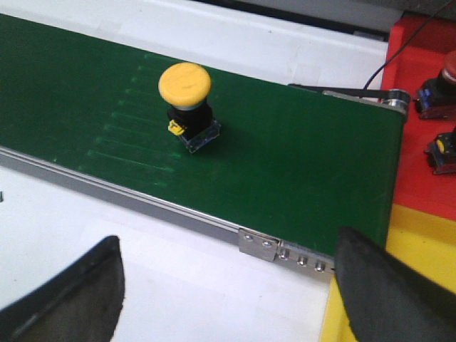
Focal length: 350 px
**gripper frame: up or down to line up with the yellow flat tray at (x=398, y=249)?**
Down

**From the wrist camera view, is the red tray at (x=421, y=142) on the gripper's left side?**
No

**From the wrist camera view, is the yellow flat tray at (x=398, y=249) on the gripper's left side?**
No

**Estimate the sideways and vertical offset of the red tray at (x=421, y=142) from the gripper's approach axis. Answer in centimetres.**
Right 20.7 cm and down 4.2 cm

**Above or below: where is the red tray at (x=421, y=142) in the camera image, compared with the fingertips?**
Above

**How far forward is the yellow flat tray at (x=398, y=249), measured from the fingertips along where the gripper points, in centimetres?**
18.8 cm

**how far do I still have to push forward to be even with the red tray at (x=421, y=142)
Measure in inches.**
10.6 in

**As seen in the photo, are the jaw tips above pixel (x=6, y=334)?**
Yes

